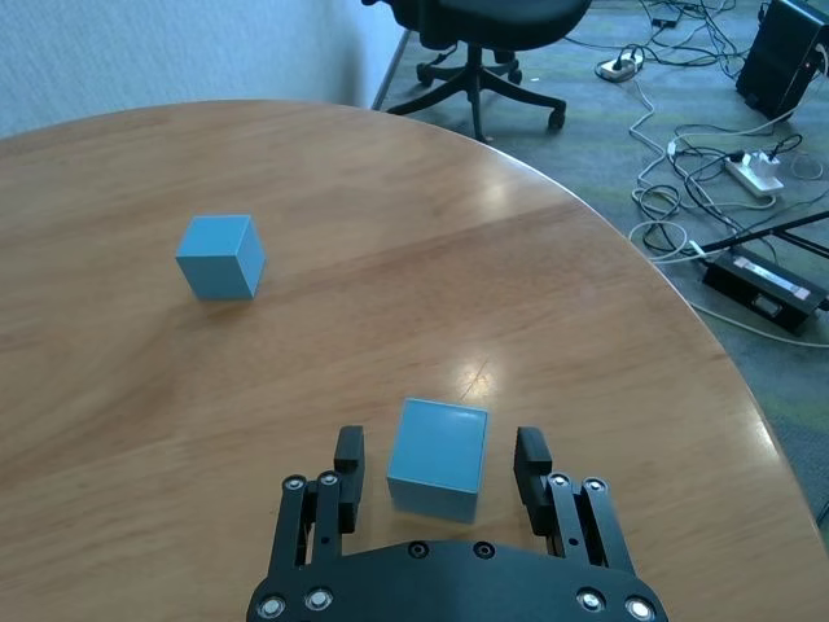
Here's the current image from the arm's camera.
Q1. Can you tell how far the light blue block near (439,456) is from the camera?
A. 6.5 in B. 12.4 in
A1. A

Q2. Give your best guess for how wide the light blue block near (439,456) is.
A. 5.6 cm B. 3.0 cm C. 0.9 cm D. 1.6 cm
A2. B

